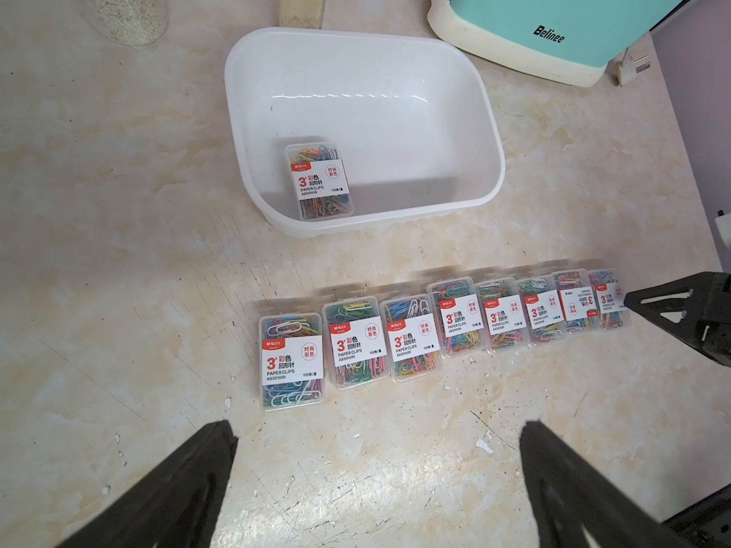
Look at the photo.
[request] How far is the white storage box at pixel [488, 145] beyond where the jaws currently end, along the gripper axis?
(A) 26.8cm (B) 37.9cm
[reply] A
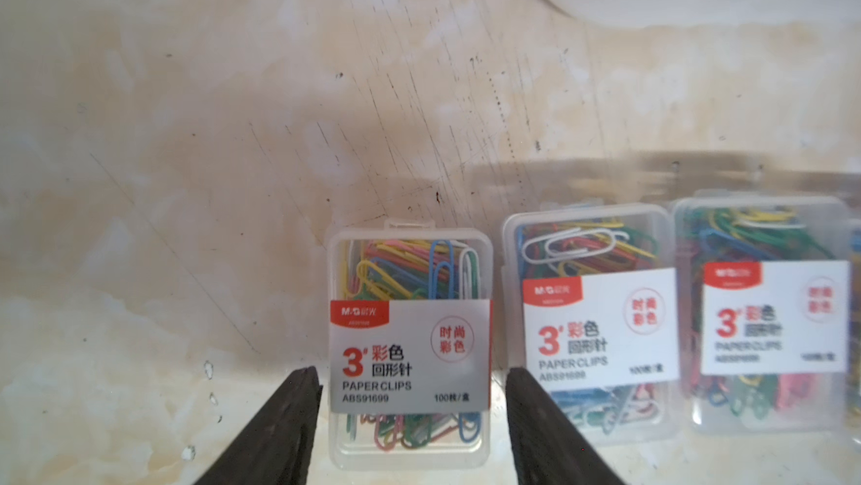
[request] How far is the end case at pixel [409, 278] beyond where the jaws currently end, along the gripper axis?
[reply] 1.6cm
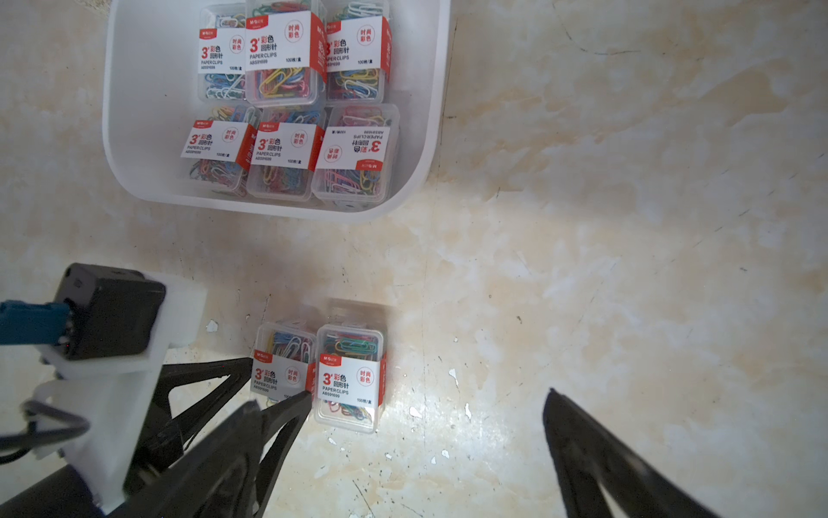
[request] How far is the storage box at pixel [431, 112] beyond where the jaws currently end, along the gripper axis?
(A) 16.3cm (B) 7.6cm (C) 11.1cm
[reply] C
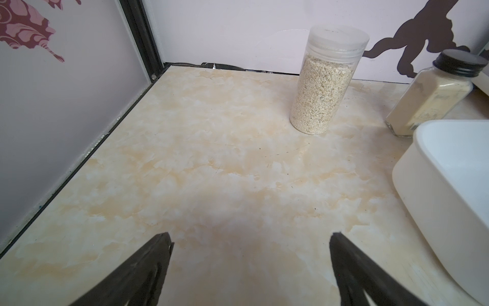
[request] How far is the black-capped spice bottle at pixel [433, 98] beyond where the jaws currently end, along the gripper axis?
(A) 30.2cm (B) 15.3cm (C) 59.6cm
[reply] B
